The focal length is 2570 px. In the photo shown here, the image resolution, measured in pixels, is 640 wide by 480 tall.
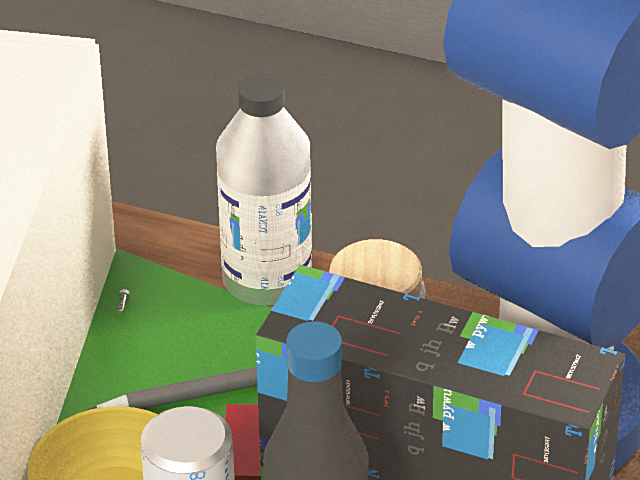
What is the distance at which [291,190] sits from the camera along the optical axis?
1.700 meters

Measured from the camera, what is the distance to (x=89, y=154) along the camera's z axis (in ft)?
5.548

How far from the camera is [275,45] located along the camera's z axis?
3526 millimetres

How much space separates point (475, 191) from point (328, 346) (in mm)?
199

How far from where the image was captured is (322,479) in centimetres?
143.9

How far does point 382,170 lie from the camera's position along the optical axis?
3.327 m

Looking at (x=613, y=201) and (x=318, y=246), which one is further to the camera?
(x=318, y=246)

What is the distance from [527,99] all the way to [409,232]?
1.799m

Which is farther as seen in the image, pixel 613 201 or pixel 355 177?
pixel 355 177

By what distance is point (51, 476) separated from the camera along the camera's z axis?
1.623 metres

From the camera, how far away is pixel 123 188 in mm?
3305

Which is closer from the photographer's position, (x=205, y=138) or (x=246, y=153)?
(x=246, y=153)

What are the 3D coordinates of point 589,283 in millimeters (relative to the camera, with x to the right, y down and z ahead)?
(159, 26, 1514)

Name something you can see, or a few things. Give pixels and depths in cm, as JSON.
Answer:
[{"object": "bottle", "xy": [263, 194], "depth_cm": 169.4}]

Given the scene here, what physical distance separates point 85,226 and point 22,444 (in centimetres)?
17.7

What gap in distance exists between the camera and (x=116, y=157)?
335.2 cm

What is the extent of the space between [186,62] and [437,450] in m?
2.037

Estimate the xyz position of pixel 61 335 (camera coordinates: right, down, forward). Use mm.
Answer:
(-167, 62, 1666)
